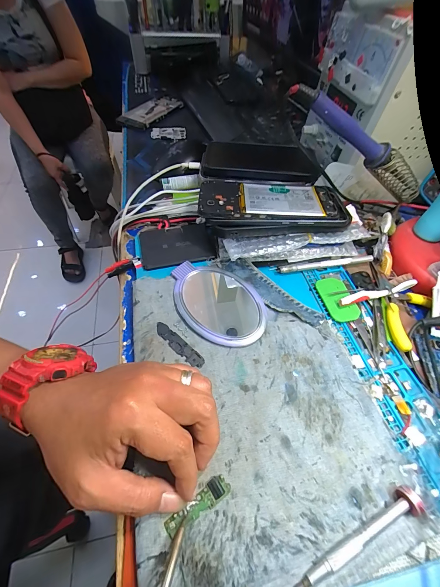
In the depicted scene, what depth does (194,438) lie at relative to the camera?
0.633ft

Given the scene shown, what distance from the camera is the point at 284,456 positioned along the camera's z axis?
0.214 metres

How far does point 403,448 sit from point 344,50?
436mm

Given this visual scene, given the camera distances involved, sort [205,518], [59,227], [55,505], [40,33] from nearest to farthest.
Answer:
[205,518] < [55,505] < [40,33] < [59,227]

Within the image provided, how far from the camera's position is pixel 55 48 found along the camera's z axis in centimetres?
97.8

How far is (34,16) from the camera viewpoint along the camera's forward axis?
83.3 centimetres

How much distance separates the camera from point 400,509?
187 millimetres

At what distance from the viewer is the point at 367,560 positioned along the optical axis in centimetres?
17.8

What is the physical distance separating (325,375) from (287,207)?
7.40 inches

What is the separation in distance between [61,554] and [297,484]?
0.945 m

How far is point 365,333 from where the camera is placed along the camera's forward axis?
278 mm

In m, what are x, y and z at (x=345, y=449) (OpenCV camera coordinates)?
(0.101, 0.125, 0.217)

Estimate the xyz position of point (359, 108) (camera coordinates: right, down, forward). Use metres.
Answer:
(0.171, -0.226, 0.318)

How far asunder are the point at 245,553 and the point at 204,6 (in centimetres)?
107.7

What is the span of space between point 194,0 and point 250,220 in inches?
32.46

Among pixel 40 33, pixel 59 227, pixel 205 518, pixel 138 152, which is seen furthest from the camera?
pixel 59 227

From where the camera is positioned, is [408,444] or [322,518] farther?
[408,444]

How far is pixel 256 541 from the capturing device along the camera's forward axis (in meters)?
0.183

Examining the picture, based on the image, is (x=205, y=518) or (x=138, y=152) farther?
(x=138, y=152)

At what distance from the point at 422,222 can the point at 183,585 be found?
1.389 ft

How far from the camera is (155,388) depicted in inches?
7.53

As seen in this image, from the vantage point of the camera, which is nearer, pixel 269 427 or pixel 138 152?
pixel 269 427

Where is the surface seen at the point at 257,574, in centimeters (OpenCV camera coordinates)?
(2.4, 17.7, 17.3)
